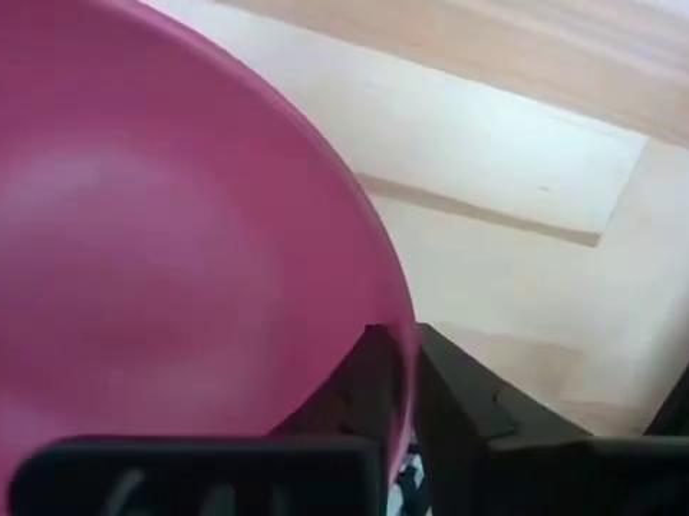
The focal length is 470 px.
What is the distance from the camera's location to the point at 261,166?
11.9cm

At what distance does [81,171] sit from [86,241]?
21 mm

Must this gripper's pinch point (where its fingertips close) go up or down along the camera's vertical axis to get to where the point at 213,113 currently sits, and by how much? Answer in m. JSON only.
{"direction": "up", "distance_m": 0.054}

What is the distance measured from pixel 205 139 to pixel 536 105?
110 millimetres

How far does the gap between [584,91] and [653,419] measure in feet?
0.569

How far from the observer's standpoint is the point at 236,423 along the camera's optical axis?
14.2 centimetres

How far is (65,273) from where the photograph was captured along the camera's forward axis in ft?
0.458

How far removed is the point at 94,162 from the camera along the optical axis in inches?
5.08

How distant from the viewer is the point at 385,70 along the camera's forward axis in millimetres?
147

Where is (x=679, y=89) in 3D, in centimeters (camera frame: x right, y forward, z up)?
(12.1, 16.4, 6.1)

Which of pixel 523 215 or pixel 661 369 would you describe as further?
pixel 661 369

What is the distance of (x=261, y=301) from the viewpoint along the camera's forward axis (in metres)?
0.139

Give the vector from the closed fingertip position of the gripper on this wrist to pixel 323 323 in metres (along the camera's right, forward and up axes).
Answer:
(-0.019, 0.021, 0.001)

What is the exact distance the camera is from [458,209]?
0.556ft

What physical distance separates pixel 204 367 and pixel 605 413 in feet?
0.630

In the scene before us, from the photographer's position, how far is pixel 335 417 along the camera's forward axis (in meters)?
0.063

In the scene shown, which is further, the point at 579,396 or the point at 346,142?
the point at 579,396

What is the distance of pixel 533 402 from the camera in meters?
0.068

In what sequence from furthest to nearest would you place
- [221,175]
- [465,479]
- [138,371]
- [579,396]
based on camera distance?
[579,396] → [138,371] → [221,175] → [465,479]

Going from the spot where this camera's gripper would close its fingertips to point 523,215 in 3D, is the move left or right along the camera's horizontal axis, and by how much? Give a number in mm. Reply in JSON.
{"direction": "right", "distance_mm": 54}

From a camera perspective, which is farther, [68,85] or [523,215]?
[523,215]

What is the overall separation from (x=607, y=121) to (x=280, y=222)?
125 millimetres

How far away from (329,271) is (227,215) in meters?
0.034

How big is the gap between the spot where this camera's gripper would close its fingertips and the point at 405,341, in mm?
12

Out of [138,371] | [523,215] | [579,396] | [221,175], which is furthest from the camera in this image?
[579,396]

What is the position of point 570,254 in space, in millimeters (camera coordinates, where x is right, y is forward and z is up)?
(90, 183, 1)

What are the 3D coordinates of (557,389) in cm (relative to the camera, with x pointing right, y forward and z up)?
(9.9, 21.2, -6.1)
